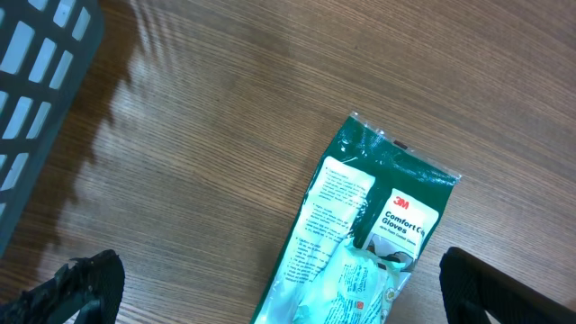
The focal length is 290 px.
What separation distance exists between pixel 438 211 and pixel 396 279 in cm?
7.9

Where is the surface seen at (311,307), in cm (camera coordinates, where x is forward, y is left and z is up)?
(24.5, -1.9, -12.2)

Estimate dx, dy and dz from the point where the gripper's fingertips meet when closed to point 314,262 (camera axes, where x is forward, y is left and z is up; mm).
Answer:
(167, -24, -56)

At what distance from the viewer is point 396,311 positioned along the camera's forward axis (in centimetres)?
29.4

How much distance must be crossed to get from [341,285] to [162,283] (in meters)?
0.156

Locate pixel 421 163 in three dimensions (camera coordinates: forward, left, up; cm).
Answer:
(28.2, -12.9, -0.1)

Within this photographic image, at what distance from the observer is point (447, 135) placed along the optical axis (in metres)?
0.301

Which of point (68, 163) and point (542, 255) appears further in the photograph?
point (542, 255)

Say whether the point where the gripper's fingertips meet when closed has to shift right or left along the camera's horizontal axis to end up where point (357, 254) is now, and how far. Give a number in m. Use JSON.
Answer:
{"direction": "right", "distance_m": 0.058}

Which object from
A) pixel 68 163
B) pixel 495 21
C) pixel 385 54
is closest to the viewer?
pixel 68 163

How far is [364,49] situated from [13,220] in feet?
1.118

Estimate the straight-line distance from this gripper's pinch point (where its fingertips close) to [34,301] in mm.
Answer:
64

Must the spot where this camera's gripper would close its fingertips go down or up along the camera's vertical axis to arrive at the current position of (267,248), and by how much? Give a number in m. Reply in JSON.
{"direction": "down", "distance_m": 0.046}

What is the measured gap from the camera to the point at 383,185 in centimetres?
27.3

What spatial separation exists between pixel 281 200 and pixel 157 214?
109 mm

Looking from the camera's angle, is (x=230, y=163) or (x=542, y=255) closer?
(x=230, y=163)

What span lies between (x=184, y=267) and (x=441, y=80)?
31.0 centimetres

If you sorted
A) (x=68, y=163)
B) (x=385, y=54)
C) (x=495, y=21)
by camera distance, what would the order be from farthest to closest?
(x=495, y=21)
(x=385, y=54)
(x=68, y=163)

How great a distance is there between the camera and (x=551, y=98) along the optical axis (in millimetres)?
322

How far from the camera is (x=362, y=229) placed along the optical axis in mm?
272

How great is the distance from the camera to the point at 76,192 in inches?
9.58

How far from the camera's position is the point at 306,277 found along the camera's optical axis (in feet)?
0.848

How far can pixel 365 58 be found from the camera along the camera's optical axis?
0.936ft

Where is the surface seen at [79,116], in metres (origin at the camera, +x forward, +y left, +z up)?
(0.243, 0.176, 0.039)

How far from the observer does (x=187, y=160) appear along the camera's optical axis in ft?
0.846

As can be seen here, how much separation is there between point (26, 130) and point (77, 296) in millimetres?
211

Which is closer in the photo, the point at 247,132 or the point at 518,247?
the point at 247,132
